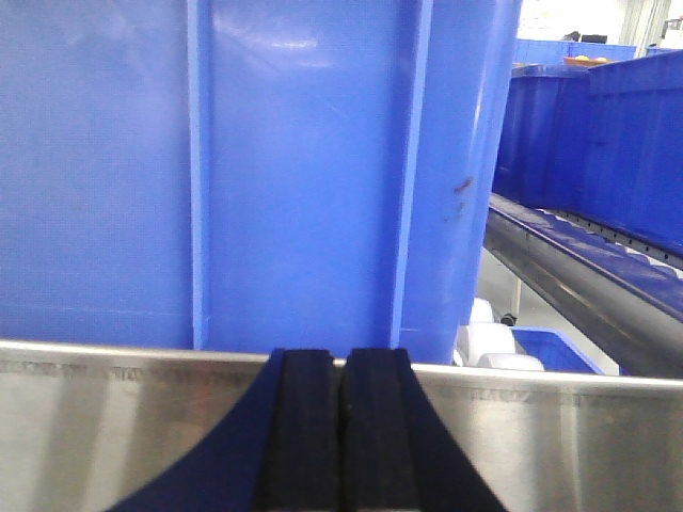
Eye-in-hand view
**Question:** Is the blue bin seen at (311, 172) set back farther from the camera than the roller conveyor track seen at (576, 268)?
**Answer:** no

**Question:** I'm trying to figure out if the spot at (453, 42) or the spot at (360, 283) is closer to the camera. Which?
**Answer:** Going with the spot at (453, 42).

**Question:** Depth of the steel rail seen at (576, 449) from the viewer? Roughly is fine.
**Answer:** Somewhere near 18 centimeters.

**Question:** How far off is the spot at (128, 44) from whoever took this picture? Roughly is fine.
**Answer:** I'd say 16 centimeters.

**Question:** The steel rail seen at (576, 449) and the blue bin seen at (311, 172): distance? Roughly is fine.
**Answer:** I'd say 13 centimeters.

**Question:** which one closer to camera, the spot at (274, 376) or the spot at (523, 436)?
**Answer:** The closer one is the spot at (274, 376).

